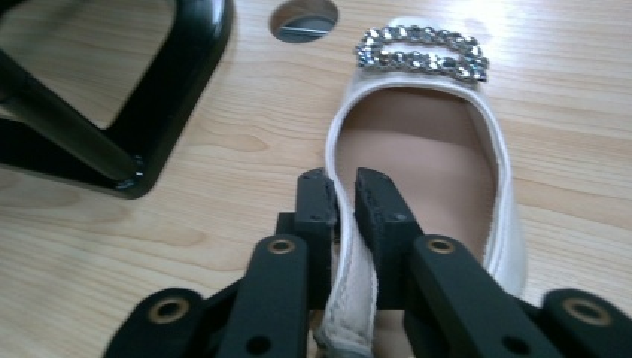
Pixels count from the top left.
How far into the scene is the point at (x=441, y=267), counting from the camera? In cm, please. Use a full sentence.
The camera's distance to the point at (x=441, y=267) comes out to 6.5 cm.
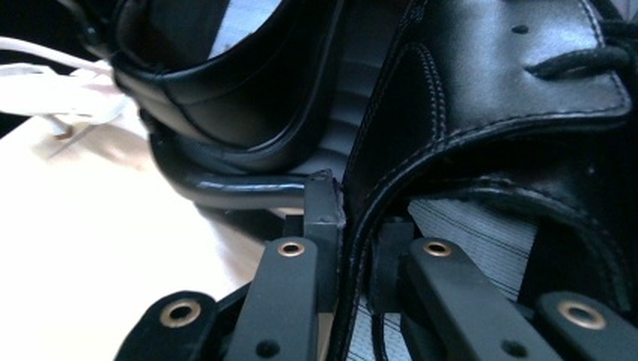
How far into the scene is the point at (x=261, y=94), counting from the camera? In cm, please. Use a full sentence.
The camera's distance to the point at (x=261, y=94) comes out to 13.0 cm.
